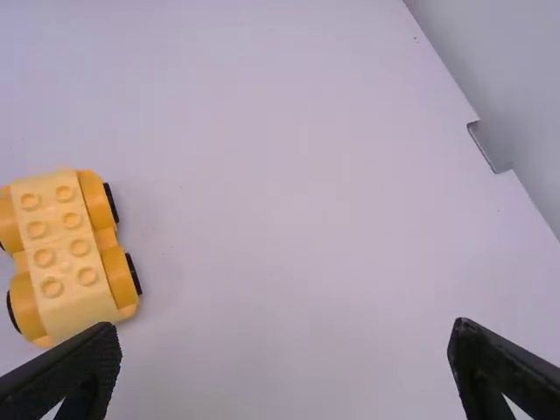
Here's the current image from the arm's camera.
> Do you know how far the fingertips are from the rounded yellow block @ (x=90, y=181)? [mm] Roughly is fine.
Approx. 160 millimeters.
